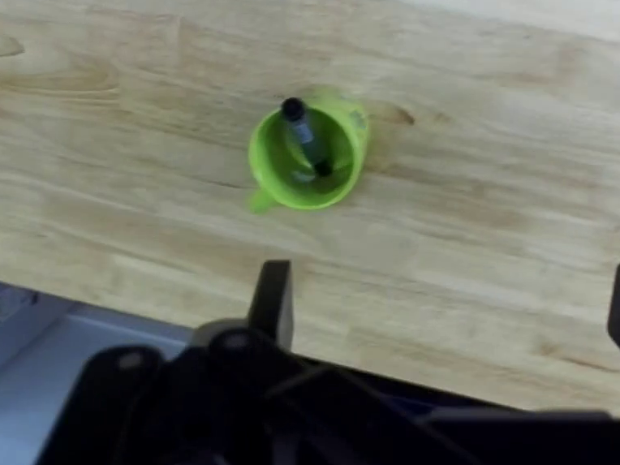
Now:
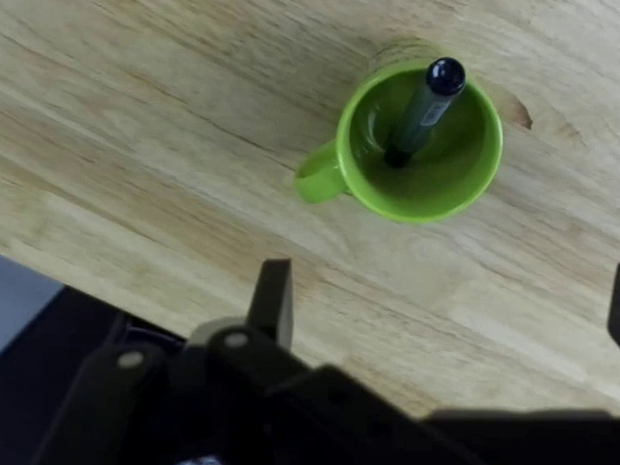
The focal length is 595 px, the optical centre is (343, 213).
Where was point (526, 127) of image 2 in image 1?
[410, 124]
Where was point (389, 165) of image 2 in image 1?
[320, 175]
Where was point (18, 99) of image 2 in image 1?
[78, 196]
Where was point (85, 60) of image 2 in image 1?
[111, 159]
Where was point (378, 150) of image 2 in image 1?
[310, 167]
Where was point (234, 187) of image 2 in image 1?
[227, 220]
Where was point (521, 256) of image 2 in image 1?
[445, 219]
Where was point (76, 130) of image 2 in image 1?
[118, 207]
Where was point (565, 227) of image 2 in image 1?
[469, 189]
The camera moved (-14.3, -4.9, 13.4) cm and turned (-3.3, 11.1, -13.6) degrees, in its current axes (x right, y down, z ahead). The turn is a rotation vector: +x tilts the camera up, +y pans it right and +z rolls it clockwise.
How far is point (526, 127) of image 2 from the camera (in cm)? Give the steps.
In image 1: (410, 124)
Lens distortion: small
Without the rotation = (410, 124) rotated by (3.3, -11.1, 13.6) degrees = (319, 94)
Parallax in x = 319 - 526 = -207 px
Pixels from centre = 319 - 343 = -24 px
Depth = (focal length × move right - pixels from centre × move ahead) / parallax = (595 × (-14.3) - (-24) × 13.4) / (-207) = (-8508.5 - (-321.6)) / (-207) = -8186.9 / (-207) = 39.6 cm
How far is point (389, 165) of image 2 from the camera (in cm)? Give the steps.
In image 1: (320, 175)
Lens distortion: small
Without the rotation = (320, 175) rotated by (3.3, -11.1, 13.6) degrees = (217, 121)
Parallax in x = 217 - 389 = -172 px
Pixels from centre = 217 - 343 = -126 px
Depth = (focal length × move right - pixels from centre × move ahead) / parallax = (595 × (-14.3) - (-126) × 13.4) / (-172) = (-8508.5 - (-1688.4)) / (-172) = -6820.1 / (-172) = 39.7 cm
